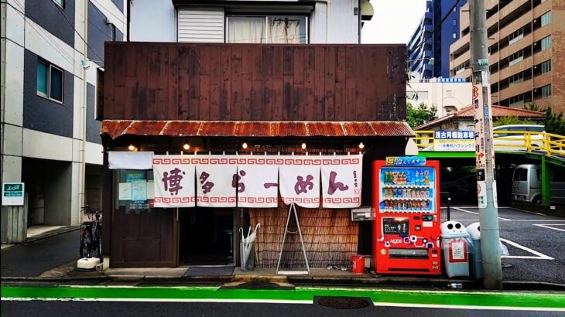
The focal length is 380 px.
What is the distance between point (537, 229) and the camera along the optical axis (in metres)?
14.4

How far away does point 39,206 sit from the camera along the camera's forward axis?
16828mm

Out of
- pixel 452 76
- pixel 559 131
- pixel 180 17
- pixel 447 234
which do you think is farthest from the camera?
pixel 452 76

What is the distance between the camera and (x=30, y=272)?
888cm

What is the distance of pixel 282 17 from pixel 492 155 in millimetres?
6616

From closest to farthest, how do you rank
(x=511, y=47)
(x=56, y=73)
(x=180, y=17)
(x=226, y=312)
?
(x=226, y=312) → (x=180, y=17) → (x=56, y=73) → (x=511, y=47)

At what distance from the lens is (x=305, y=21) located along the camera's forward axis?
10930mm

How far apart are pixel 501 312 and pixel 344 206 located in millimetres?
3610

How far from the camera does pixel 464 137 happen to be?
920 inches

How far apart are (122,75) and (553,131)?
36381mm

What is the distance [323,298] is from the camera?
23.1ft

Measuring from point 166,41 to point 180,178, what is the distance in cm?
434

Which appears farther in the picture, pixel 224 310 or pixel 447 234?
pixel 447 234

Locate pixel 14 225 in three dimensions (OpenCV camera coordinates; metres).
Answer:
(-8.85, 2.21, 12.65)

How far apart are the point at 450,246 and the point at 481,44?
431 centimetres

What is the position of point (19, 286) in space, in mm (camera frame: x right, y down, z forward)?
(-5431, 2647, 7918)

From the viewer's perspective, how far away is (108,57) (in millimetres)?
9250

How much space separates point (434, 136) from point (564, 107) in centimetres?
3032

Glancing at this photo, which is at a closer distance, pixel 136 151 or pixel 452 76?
pixel 136 151

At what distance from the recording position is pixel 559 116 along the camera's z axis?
3441cm

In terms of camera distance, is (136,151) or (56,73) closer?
(136,151)

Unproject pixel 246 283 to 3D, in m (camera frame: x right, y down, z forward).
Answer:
(-0.76, 2.62, 8.04)

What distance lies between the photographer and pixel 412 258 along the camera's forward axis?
8297 millimetres
